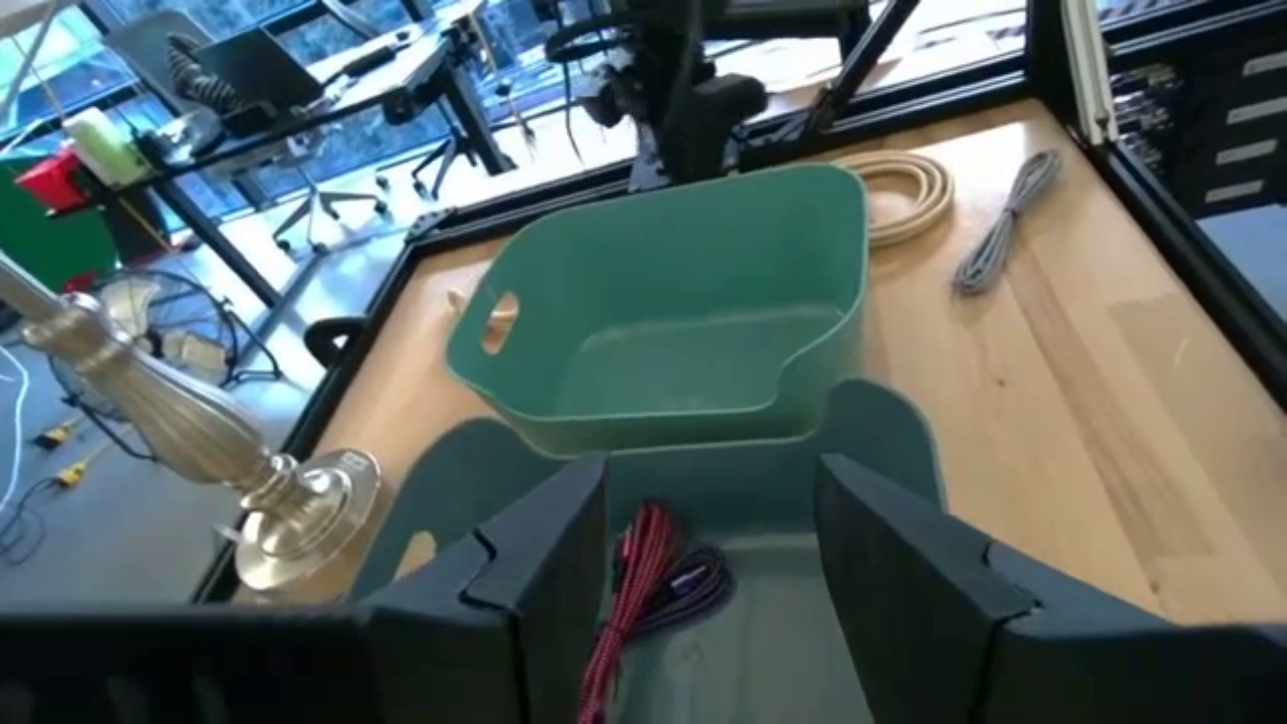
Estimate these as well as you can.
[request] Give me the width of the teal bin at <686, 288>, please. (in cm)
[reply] 29.8cm
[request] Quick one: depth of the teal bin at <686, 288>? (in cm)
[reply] 55.8cm
